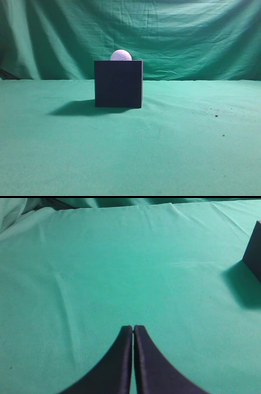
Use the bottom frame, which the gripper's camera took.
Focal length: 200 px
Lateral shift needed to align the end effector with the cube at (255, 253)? Something like 21.3 cm to the right.
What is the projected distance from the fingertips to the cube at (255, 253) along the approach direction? About 25.1 cm along the axis.
